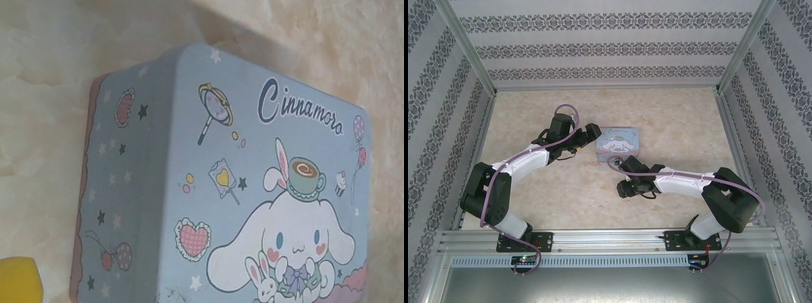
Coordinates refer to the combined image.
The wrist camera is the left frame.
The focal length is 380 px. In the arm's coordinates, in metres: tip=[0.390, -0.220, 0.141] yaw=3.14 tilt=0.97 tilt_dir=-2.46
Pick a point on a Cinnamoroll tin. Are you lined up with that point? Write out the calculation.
Cinnamoroll tin: pixel (225, 195)
Where the gripper would land if it went straight down: (31, 229)
Gap right in the image ≈ 0.049 m
Gap up in the image ≈ 0.017 m
Image right, in the arm's axes = (cos(yaw), sin(yaw)) = (cos(3.14), sin(3.14)) = (-1.000, 0.002)
Image up, in the arm's axes = (-sin(yaw), cos(yaw)) = (-0.002, -1.000)
Move = gap right × image right + gap up × image up = 0.049 × (-1.000, 0.002) + 0.017 × (-0.002, -1.000) = (-0.049, -0.017) m
Target = tip + move = (0.390, -0.220) + (-0.049, -0.017) = (0.341, -0.237) m
Distance to move = √((-0.049)² + (-0.017)²) = 0.052 m
Lined up (within 0.02 m)? 0.052 ≥ 0.02, so no
